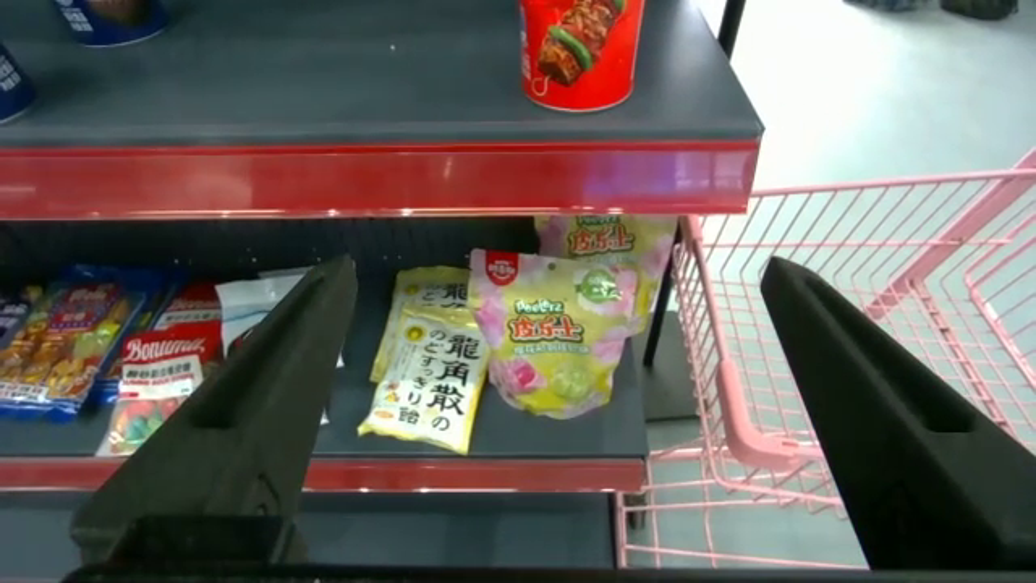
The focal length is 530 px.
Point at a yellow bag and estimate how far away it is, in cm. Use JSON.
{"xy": [437, 365], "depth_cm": 66.7}
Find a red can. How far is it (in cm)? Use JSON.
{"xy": [581, 49], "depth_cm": 27.0}
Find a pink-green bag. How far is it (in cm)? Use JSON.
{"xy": [549, 324], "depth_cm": 56.0}
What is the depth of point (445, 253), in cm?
79.0
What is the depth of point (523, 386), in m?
0.62
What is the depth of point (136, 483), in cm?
6.6
